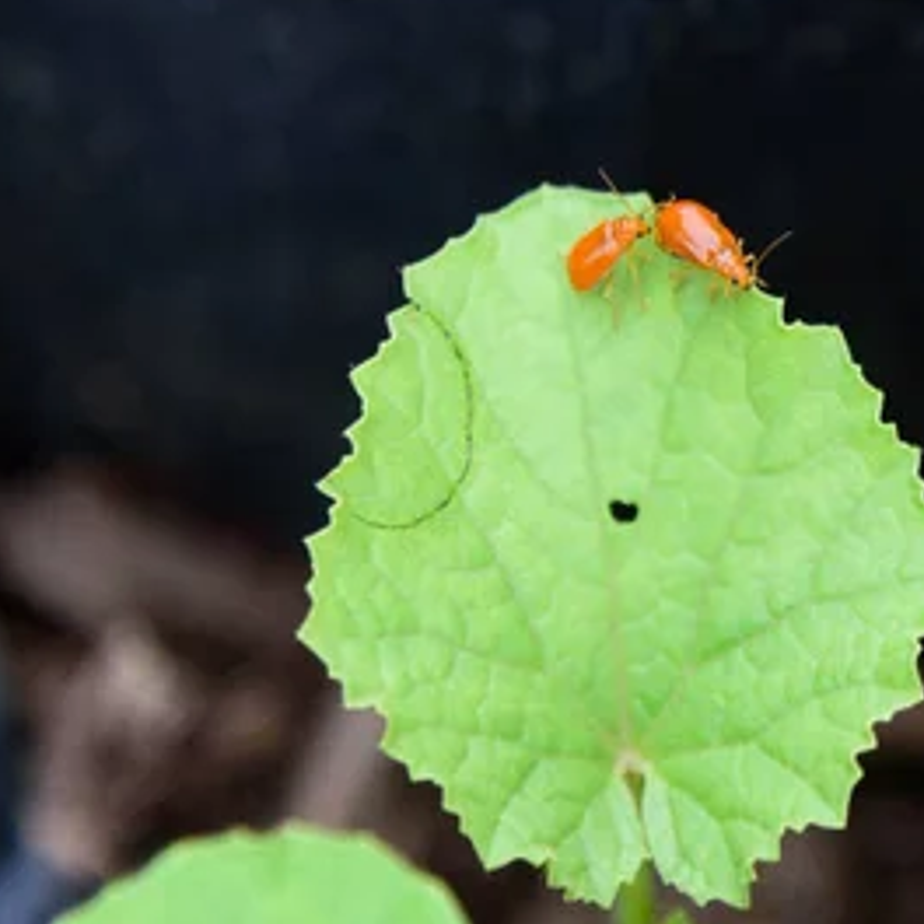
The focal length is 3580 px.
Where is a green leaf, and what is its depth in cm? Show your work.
Position in the image: (624, 561)
Opposite edges: (463, 239), (771, 855)
Size in pixels = √((771 - 463)² + (855 - 239)²) = 689 px
Real size ≈ 4.1 cm
Depth = focal length · real size / size in pixels = 3580 · 4.1 / 689 = 21.3 cm
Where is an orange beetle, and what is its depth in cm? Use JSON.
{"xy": [705, 243], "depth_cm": 21.7}
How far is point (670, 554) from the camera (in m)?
0.215
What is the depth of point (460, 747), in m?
0.215
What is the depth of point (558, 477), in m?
0.215
